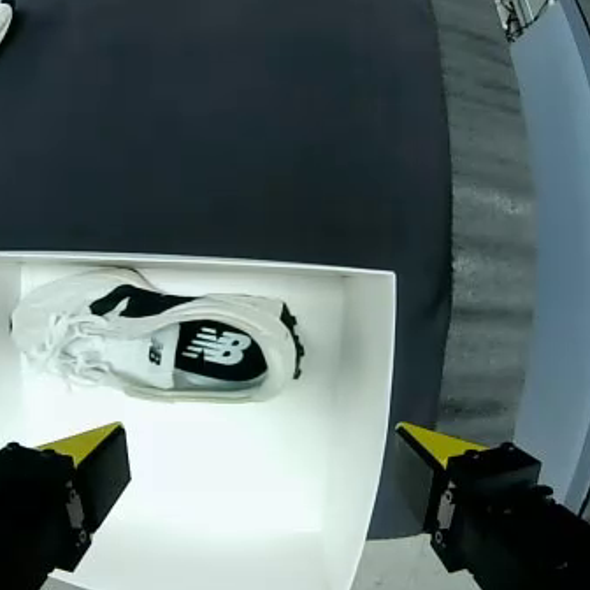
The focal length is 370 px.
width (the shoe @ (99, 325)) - 9.0 cm
